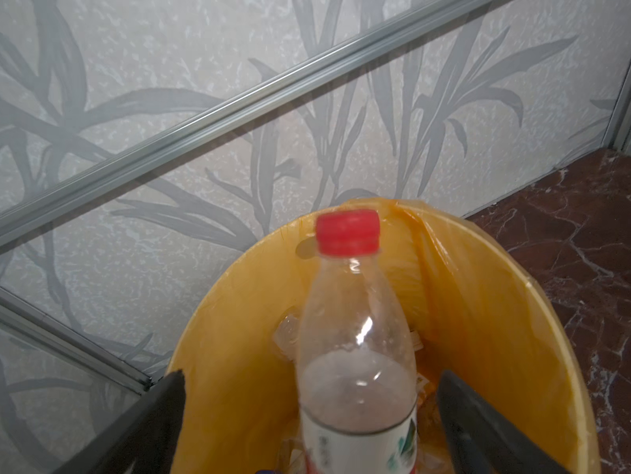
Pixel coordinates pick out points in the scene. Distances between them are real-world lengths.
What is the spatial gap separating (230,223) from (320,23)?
31.5 cm

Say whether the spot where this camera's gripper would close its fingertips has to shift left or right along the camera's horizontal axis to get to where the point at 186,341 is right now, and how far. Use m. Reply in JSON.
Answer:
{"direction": "left", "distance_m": 0.107}

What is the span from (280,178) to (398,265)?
25.6cm

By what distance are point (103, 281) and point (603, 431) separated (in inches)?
28.97

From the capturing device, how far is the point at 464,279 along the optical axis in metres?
0.22

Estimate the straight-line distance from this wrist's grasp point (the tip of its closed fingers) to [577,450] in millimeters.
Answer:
115

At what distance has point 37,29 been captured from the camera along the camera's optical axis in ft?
0.92

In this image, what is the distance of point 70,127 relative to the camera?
334 millimetres

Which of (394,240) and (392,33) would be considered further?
(392,33)

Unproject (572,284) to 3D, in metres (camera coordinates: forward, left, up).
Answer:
(0.436, -0.415, -0.072)

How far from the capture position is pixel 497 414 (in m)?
0.07

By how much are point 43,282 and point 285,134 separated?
1.497 ft

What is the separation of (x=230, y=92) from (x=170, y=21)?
9.3 centimetres

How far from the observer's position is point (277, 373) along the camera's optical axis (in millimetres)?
316

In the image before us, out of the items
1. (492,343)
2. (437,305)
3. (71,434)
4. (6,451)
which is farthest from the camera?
(71,434)

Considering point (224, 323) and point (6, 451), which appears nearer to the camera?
point (224, 323)

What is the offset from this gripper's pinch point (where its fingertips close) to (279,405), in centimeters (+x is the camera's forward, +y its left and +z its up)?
(20.8, 3.9, -12.9)

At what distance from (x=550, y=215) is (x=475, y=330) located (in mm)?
458

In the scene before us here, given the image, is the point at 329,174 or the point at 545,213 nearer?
the point at 329,174

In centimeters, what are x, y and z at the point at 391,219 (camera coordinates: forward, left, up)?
(25.5, -7.2, 1.6)

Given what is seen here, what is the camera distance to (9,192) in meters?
0.35

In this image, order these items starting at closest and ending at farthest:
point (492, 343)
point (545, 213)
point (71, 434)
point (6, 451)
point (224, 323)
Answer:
point (492, 343) < point (224, 323) < point (6, 451) < point (71, 434) < point (545, 213)

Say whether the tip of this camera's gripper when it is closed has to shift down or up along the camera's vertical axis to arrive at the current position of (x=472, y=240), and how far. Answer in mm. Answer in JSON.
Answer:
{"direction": "up", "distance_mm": 48}

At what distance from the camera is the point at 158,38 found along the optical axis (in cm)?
31.5

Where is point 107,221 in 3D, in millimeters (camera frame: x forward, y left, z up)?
(407, 325, 23)

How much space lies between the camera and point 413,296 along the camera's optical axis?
0.31 meters

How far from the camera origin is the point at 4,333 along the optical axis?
41.3cm
